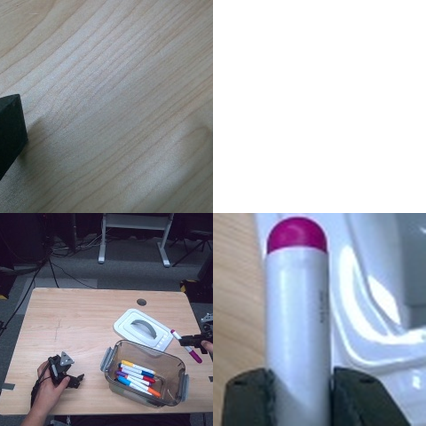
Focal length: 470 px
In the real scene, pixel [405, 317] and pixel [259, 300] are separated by 9.7 cm, point to point.
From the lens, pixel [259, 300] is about 31.7 cm away.
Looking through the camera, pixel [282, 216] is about 34.1 cm away.
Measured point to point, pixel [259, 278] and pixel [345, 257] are 6.0 cm apart.
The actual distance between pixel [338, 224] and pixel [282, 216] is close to 4.1 cm.
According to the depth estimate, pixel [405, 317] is 28.7 cm from the camera.
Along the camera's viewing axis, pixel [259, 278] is 32.5 cm out.
